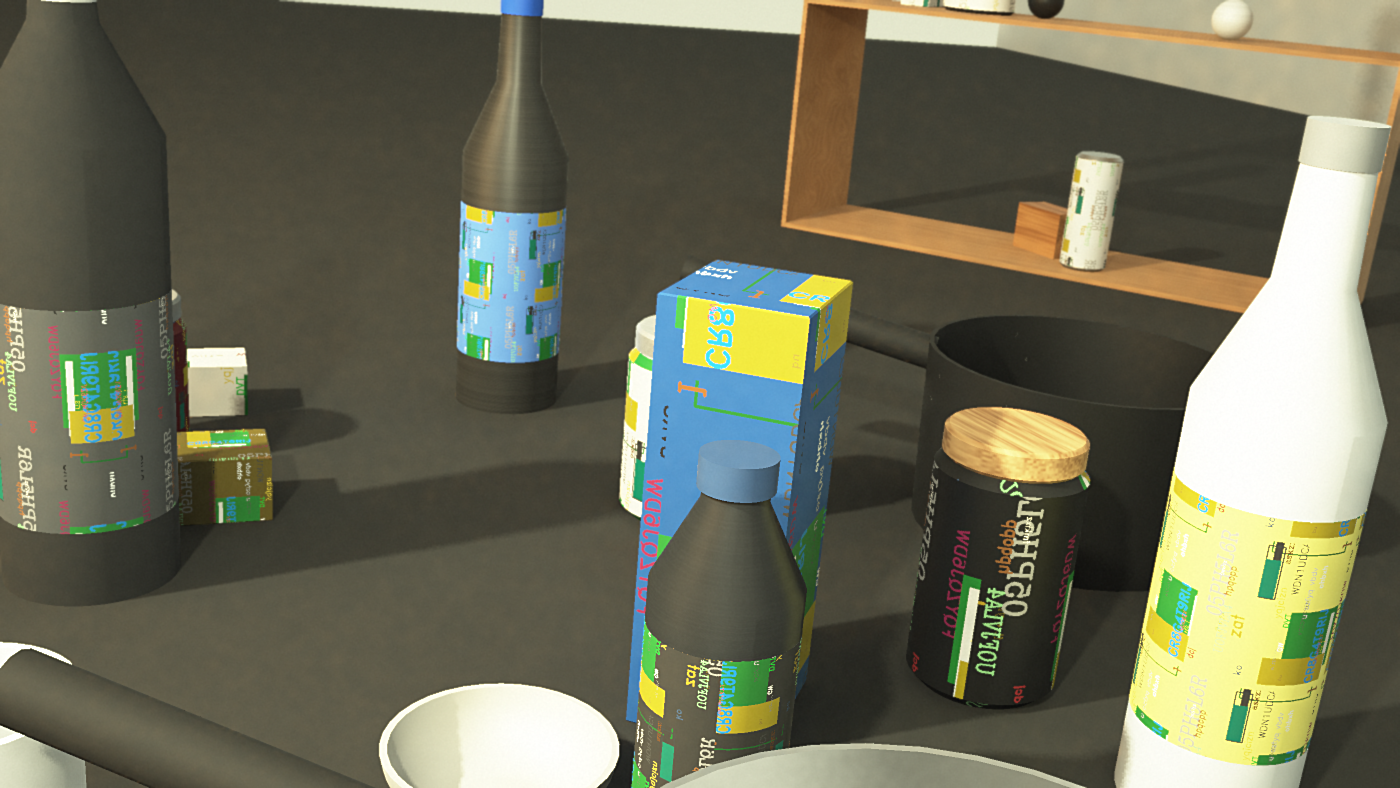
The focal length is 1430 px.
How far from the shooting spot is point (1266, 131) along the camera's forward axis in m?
3.392

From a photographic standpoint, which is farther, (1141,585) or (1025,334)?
(1025,334)

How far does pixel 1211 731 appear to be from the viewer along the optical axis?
1.948ft

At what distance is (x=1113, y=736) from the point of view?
68.5 centimetres

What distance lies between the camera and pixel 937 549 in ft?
2.264

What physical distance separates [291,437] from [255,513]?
143 millimetres

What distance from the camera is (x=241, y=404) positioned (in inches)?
39.42

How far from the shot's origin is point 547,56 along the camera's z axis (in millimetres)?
3715

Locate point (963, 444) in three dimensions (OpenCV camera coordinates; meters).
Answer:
(0.124, 0.024, 0.671)

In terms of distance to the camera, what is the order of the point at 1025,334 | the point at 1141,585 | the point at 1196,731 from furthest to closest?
the point at 1025,334
the point at 1141,585
the point at 1196,731

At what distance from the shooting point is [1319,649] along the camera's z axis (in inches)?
23.01

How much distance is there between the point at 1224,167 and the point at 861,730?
7.576ft

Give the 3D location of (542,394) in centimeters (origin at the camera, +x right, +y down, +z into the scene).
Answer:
(-11.7, 0.0, 106.3)

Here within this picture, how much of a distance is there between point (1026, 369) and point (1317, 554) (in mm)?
443

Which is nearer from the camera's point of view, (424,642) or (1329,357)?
(1329,357)

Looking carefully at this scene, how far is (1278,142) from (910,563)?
2.690 meters

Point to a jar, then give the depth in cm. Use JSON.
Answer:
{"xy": [998, 556], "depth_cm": 67.0}

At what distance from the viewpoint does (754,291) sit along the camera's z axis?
61.4 cm
